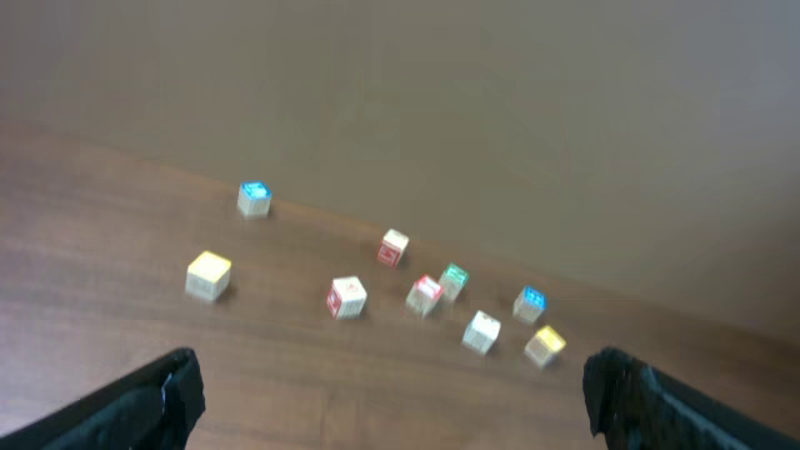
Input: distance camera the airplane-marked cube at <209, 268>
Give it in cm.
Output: 38.8 cm
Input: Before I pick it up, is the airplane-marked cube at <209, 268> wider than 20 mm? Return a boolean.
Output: true
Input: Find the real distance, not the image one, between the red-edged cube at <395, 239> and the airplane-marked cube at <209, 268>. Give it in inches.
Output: 9.2 in
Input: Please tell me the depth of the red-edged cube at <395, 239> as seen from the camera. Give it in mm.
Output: 541 mm
